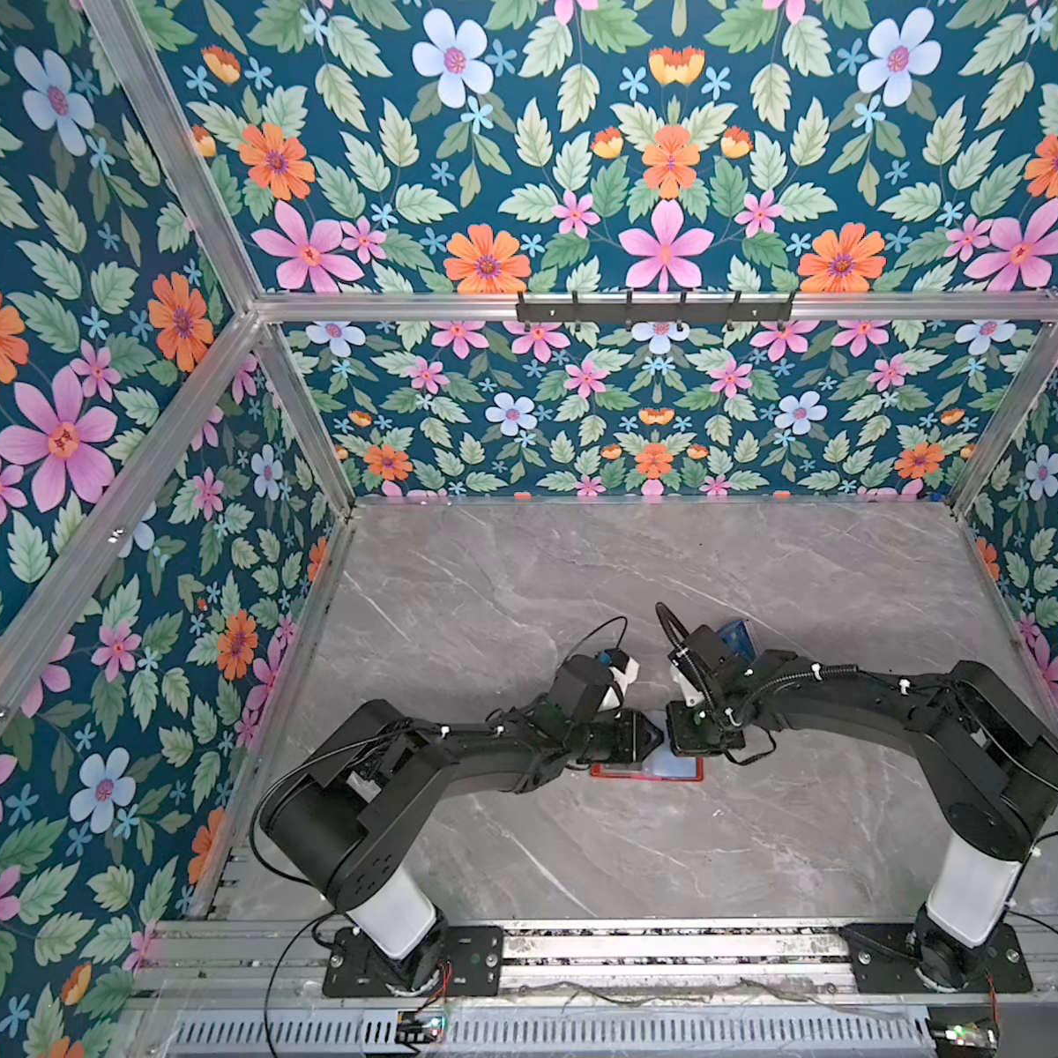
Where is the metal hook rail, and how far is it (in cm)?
(736, 313), 93.5 cm
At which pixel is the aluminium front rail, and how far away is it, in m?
(178, 971), 0.776 m
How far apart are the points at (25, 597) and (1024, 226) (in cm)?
123.9
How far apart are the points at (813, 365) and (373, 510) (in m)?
0.84
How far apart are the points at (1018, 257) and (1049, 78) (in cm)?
22.0
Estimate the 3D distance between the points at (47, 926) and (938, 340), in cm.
132.8
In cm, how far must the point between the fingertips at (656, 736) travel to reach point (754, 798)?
15.5
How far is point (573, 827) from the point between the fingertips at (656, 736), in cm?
16.3
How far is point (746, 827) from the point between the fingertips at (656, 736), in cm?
16.6
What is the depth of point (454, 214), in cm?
85.6
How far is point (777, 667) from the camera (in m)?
0.68
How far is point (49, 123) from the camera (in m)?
0.64
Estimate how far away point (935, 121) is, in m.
0.77
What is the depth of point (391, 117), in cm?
77.2
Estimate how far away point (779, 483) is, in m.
1.25
